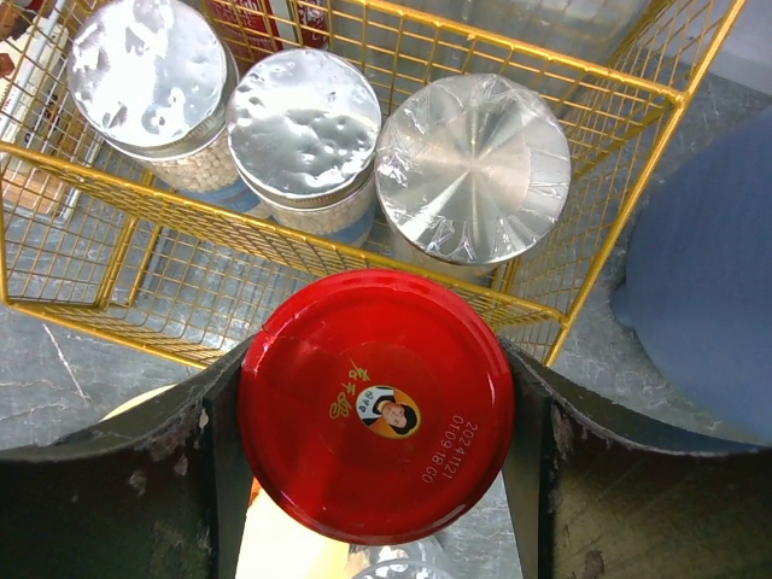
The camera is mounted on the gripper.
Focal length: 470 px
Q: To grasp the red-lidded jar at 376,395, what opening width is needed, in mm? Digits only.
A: 66
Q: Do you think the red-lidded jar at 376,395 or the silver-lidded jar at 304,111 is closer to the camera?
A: red-lidded jar
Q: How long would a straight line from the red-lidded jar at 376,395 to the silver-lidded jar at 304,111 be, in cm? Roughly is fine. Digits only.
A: 11
